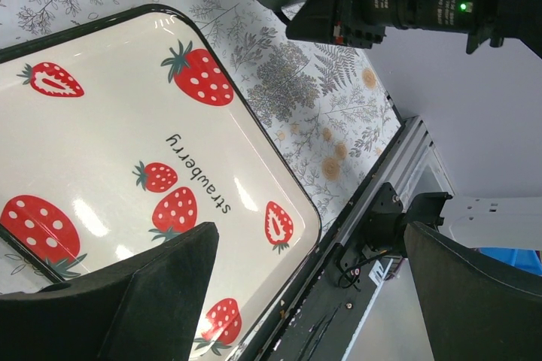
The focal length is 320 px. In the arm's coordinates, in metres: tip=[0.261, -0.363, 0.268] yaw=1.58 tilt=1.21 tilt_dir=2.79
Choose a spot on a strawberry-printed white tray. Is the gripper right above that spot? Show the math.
Strawberry-printed white tray: pixel (137, 157)
Going straight down, the gripper lands at: (149, 235)
Gap right in the picture: about -0.020 m
Gap up in the picture: about 0.079 m
Picture right, in the arm's axes = (cos(yaw), sin(yaw)) = (cos(1.58), sin(1.58)) = (-0.009, 1.000)
Picture up, in the arm's axes = (-sin(yaw), cos(yaw)) = (-1.000, -0.009)
Move = gap right * picture right + gap up * picture up = -0.020 * (-0.009, 1.000) + 0.079 * (-1.000, -0.009) = (-0.079, -0.021) m
New position = tip + move = (0.261, -0.363) + (-0.079, -0.021) = (0.182, -0.384) m
Length of the move = sqrt((-0.079)^2 + (-0.021)^2) = 0.082 m
Lined up (within 0.02 m)? 0.082 >= 0.02, so no
